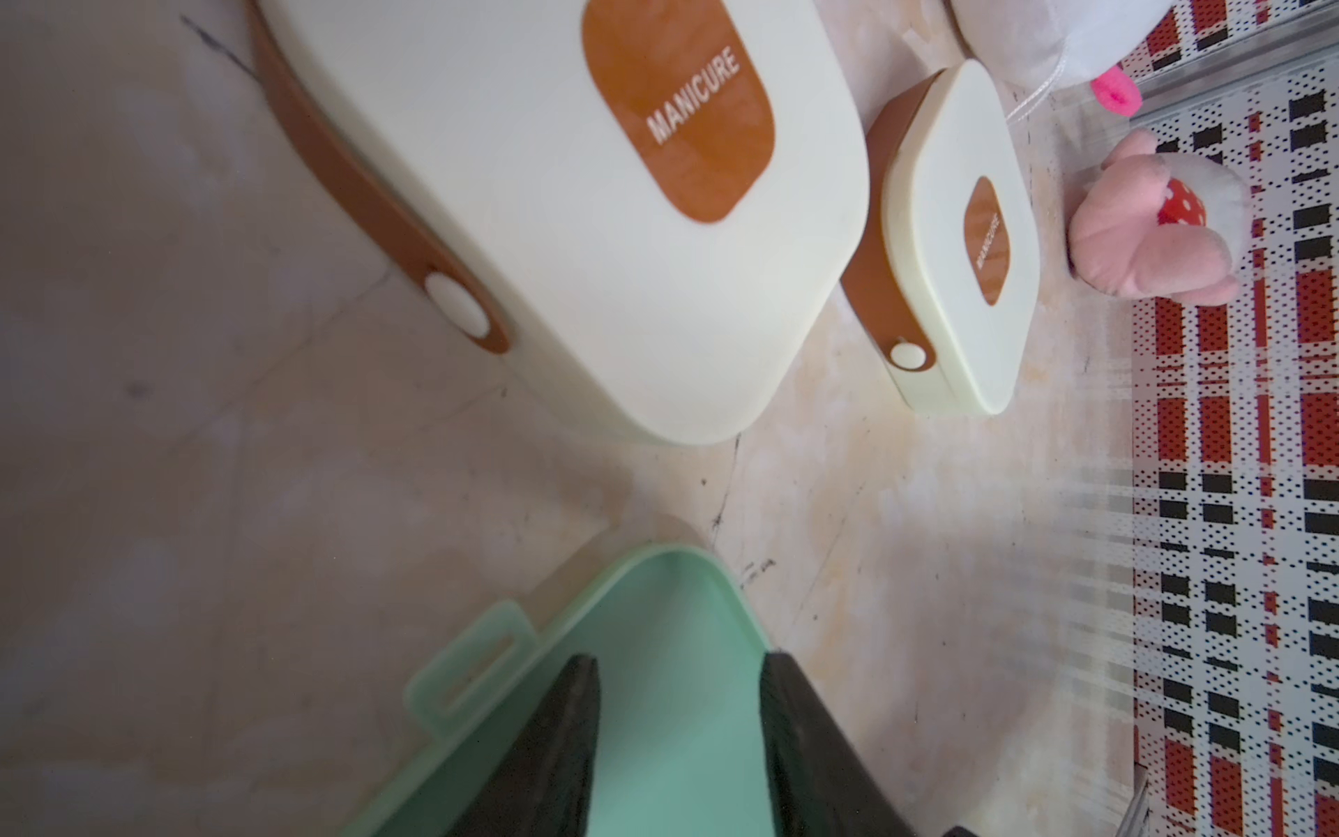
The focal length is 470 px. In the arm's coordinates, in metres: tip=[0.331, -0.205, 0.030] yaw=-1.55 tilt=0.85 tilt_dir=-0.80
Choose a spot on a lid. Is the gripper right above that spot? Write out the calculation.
Lid: at (625, 149)
Where the gripper would land: (640, 659)
Offset right in the picture ≈ -0.021 m
Offset up in the picture ≈ 0.089 m
Picture right, in the arm's axes = (cos(yaw), sin(yaw)) = (cos(-1.55), sin(-1.55)) = (0.021, -1.000)
Picture up, in the arm's axes = (-sin(yaw), cos(yaw)) = (1.000, 0.021)
Move = offset right * picture right + offset up * picture up = -0.021 * (0.021, -1.000) + 0.089 * (1.000, 0.021) = (0.089, 0.023) m
Goal = tip + move = (0.331, -0.205) + (0.089, 0.023) = (0.420, -0.182) m
Distance to move = sqrt(0.089^2 + 0.023^2) = 0.092 m
Lined up (within 0.02 m)? 0.092 >= 0.02, so no
